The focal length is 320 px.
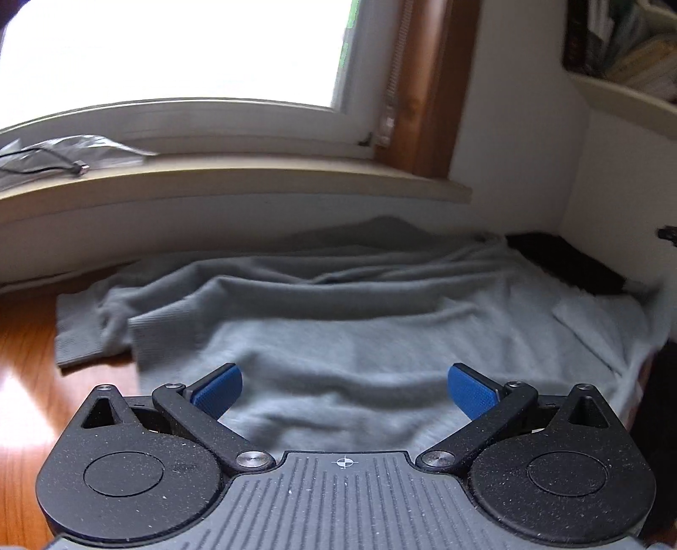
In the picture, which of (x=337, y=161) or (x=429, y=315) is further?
(x=337, y=161)

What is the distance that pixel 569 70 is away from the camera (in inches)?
18.33

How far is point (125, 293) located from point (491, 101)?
0.594 meters

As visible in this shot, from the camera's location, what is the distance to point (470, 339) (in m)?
0.290

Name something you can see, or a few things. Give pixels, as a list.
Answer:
- bright window (169, 50)

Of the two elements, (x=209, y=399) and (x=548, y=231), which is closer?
(x=209, y=399)

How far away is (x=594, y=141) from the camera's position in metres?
0.626

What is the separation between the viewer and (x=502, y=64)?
0.403 metres

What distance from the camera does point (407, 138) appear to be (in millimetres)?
441

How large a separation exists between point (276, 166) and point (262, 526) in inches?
13.47

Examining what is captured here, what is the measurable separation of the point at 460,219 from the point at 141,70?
1.939 ft

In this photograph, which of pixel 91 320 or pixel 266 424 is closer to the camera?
pixel 266 424

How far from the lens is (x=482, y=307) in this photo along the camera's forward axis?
347 mm

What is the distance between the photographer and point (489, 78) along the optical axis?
0.409 metres

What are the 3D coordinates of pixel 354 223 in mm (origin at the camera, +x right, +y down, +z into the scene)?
(15, -92, 448)

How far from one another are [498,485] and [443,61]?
49.9 centimetres

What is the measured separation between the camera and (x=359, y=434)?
0.184 metres

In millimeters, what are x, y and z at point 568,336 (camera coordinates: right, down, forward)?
(284, 63, 323)
